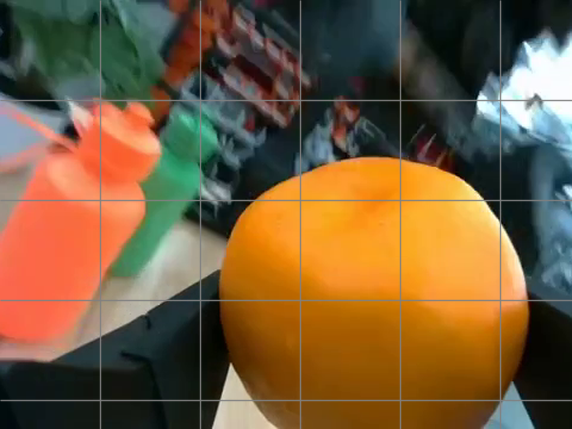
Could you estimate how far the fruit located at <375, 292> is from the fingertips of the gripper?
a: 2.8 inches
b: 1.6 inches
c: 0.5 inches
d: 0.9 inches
b
